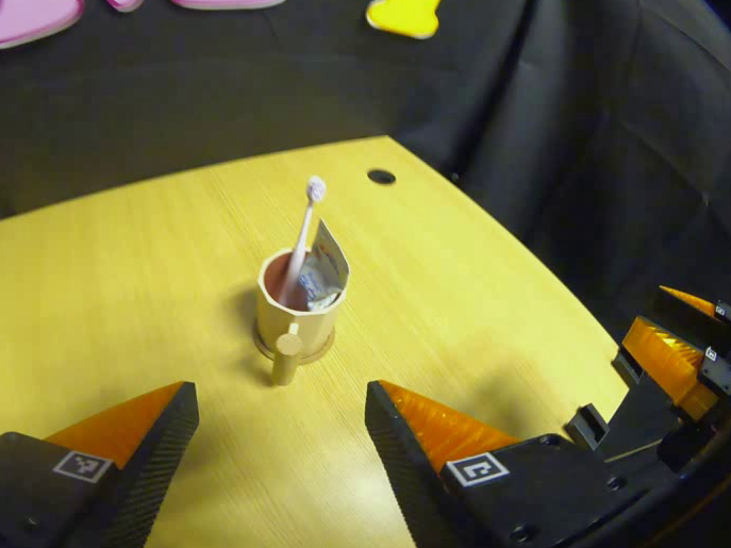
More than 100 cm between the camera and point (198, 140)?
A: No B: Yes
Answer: A
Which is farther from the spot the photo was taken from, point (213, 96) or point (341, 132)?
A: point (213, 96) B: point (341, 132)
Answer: B
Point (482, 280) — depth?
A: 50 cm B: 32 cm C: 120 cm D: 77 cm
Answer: A
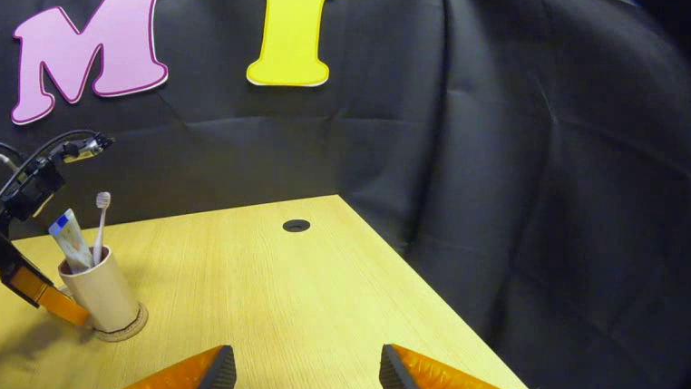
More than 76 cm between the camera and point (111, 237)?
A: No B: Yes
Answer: A
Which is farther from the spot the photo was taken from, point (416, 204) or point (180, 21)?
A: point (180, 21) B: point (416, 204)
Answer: B
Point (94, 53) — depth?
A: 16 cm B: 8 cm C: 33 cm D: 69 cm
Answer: C
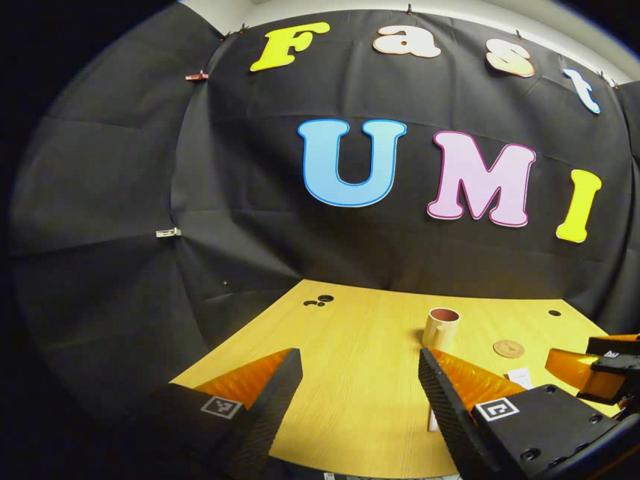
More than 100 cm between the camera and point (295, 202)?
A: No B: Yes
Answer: A
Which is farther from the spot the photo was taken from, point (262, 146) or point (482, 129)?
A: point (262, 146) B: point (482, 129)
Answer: A
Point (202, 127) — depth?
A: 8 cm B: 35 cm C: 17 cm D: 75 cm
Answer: D
